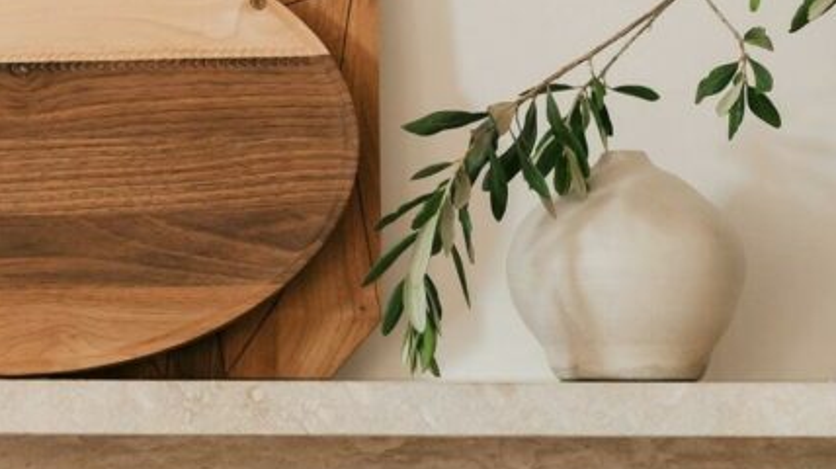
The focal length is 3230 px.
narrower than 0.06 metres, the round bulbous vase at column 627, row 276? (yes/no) No
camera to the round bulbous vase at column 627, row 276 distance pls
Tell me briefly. About 1.89 metres from the camera.
